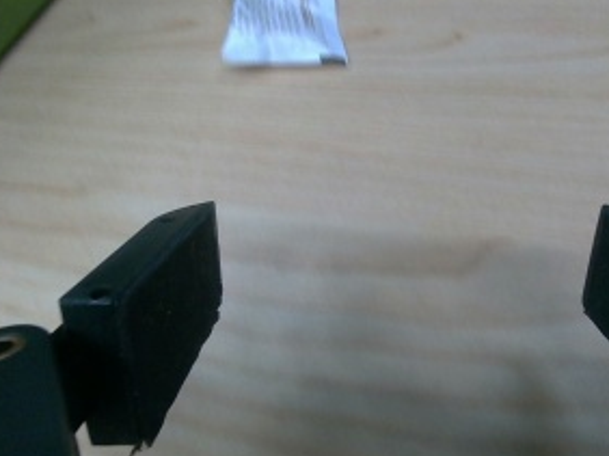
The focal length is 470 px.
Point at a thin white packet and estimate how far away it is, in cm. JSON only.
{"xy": [283, 33], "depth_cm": 19.2}
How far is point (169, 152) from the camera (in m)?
0.165
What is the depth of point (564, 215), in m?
0.140
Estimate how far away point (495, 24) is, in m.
0.193
